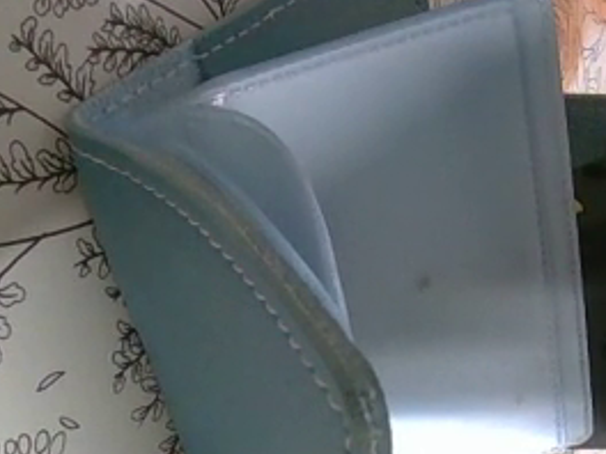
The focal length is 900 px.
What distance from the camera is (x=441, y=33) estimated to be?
13.3cm

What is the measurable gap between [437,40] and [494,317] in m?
0.05

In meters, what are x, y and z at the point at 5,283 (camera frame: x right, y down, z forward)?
(-0.041, 0.008, 0.125)

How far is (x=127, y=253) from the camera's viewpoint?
0.13m

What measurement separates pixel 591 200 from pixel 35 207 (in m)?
0.10

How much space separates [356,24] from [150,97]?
4.9 centimetres

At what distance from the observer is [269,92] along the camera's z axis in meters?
0.13

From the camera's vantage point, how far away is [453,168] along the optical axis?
0.14 metres

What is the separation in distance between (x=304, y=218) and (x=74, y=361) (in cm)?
4.7

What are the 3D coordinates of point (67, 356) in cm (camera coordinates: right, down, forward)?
(-3.5, 1.9, 13.4)

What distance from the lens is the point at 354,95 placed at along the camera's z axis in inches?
5.21

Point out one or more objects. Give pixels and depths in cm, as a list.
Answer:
- card holder (237,365): 11.6 cm

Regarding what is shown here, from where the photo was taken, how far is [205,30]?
0.15m

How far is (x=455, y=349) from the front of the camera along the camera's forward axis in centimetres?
14.9

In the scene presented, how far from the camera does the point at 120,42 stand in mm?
135

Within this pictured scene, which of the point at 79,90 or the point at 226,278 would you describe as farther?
the point at 79,90

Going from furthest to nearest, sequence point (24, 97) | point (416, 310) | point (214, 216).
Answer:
point (416, 310) > point (24, 97) > point (214, 216)

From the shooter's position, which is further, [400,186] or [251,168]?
[400,186]
